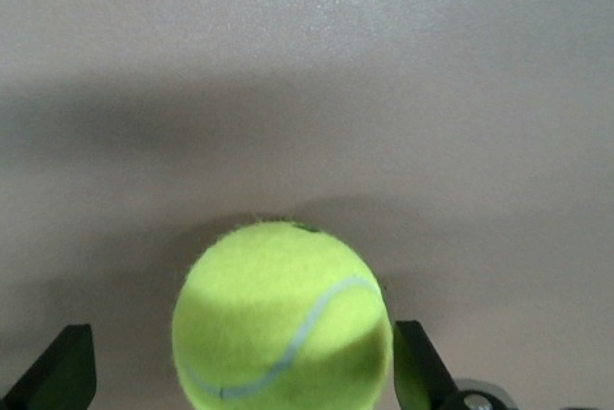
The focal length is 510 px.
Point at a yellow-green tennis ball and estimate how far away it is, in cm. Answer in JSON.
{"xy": [282, 332], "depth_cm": 13.4}
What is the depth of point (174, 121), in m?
0.173
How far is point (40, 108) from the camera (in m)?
0.170
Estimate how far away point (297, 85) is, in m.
0.172
